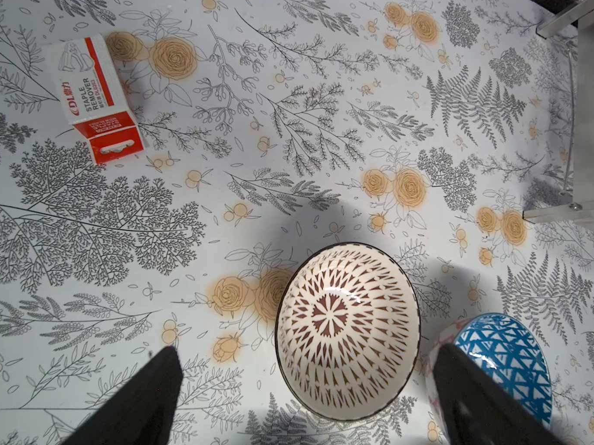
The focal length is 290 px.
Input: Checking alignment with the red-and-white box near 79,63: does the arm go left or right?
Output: Left
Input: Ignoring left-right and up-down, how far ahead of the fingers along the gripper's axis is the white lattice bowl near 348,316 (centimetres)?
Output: Approximately 12.2 centimetres
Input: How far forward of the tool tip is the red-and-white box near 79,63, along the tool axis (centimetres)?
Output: Approximately 16.8 centimetres
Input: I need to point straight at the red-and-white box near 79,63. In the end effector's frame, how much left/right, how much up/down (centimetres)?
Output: 16.4 centimetres to the left / 7.1 centimetres up
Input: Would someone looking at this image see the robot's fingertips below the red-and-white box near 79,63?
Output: Yes
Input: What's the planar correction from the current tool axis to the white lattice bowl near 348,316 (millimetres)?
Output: 39 millimetres to the right / 120 millimetres down
